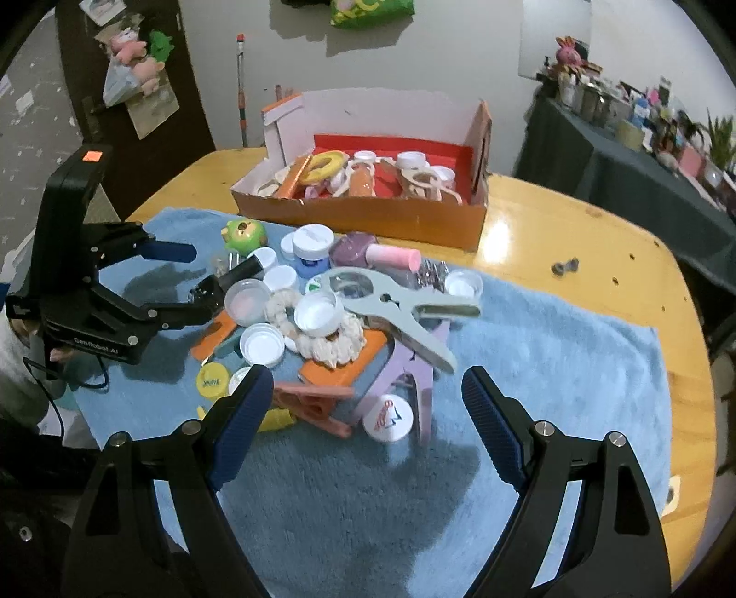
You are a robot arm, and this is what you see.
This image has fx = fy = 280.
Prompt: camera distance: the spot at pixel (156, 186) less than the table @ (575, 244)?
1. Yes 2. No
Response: 2

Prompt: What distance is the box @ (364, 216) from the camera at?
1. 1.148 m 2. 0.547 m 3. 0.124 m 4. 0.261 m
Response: 4

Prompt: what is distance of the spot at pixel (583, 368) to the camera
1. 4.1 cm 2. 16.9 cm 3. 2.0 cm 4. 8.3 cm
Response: 2

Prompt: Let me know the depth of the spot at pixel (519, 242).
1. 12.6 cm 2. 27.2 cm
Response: 2

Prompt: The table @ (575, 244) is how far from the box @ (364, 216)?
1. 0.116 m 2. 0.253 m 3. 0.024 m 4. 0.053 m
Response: 2

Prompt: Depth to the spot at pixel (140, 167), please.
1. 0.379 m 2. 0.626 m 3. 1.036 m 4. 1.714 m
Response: 3

